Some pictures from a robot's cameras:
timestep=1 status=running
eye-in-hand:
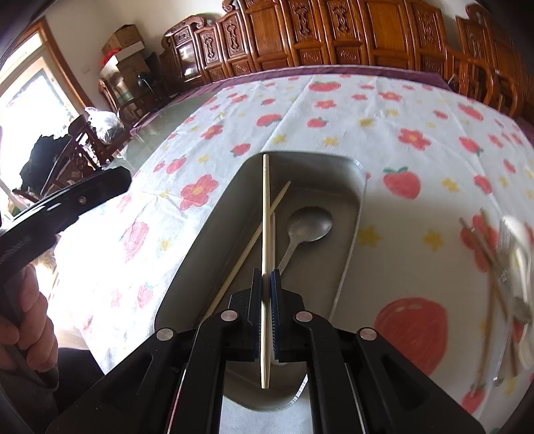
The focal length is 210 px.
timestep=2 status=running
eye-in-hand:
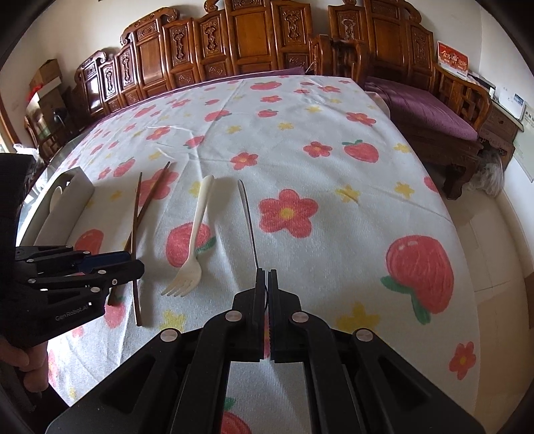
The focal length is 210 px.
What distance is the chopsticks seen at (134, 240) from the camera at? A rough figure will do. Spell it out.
Eight inches
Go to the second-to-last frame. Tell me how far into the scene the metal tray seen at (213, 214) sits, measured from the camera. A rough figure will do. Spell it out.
Seven inches
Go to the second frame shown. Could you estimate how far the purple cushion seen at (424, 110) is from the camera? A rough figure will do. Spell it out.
Twenty inches
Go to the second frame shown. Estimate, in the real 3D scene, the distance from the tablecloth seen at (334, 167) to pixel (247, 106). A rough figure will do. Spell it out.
Nine inches
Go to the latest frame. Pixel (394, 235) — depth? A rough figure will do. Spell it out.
Six inches
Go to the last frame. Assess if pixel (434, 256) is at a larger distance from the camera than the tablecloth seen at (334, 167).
No
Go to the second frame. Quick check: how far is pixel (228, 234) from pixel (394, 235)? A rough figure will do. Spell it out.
Six inches
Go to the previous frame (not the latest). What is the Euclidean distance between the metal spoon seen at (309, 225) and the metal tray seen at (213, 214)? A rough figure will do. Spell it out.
Four inches
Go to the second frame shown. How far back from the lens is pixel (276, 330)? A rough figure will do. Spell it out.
Three inches
